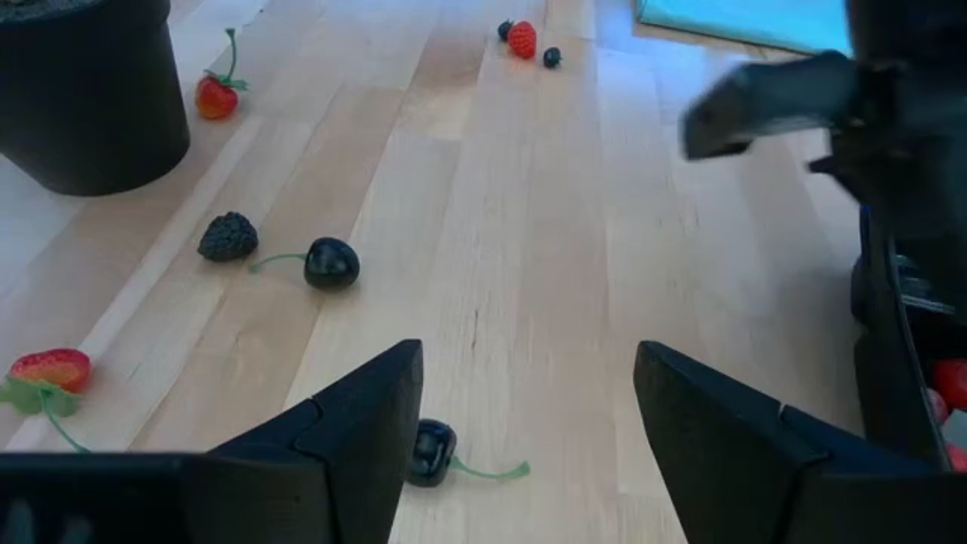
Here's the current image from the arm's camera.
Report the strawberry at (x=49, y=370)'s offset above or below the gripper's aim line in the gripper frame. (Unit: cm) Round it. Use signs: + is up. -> -4
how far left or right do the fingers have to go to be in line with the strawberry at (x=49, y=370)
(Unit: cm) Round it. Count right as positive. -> -18
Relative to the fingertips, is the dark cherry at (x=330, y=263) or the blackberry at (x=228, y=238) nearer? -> dark cherry
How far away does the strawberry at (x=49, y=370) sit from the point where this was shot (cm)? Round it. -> 18
